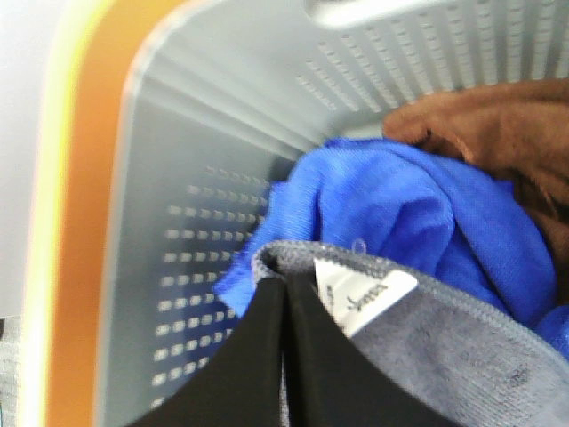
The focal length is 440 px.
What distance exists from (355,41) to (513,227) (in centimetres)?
10.9

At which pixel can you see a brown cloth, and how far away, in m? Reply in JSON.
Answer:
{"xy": [497, 125], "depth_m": 0.224}

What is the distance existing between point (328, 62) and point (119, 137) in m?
0.102

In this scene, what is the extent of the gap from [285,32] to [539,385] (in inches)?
6.61

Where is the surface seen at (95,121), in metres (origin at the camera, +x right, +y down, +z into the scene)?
(-0.065, -0.025, 0.154)

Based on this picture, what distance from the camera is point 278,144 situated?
0.261 meters

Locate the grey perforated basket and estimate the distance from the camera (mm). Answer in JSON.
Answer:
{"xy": [204, 178], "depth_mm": 209}

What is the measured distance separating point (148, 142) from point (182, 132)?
0.020m

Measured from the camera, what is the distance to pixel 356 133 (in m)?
0.294

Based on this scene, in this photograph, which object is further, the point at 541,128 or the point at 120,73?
the point at 541,128

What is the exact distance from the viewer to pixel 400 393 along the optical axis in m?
0.068

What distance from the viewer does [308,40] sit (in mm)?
188

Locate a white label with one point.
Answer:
(364,299)

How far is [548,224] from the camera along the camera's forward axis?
0.205 meters

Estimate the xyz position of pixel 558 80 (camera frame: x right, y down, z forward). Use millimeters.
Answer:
(136, -56, 218)

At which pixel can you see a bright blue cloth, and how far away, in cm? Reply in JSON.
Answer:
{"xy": [400, 204], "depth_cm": 20.8}

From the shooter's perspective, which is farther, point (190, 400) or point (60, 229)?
point (60, 229)

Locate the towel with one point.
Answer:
(444, 347)

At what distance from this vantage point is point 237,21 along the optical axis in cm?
17.0

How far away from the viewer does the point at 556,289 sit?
0.611ft

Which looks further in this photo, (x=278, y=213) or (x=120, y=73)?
(x=278, y=213)

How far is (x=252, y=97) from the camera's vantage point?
218 mm
